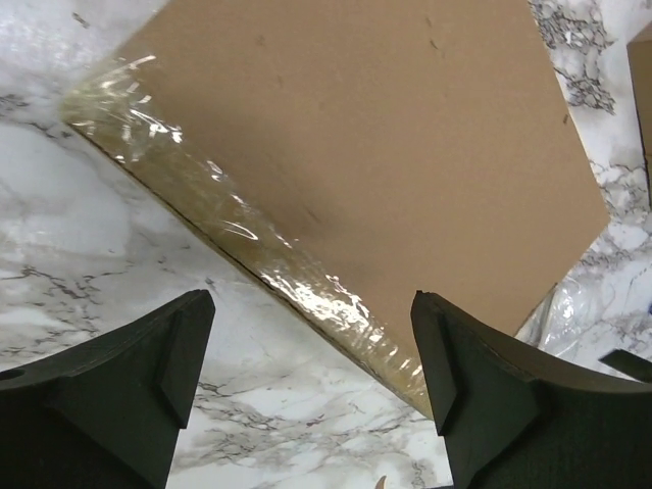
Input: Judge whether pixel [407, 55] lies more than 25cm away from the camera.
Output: No
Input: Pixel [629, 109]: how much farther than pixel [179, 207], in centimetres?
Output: 19.6cm
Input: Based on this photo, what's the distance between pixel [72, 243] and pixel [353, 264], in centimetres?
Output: 13.5cm
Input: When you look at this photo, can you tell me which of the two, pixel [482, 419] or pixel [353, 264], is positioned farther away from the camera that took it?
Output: Pixel [353, 264]
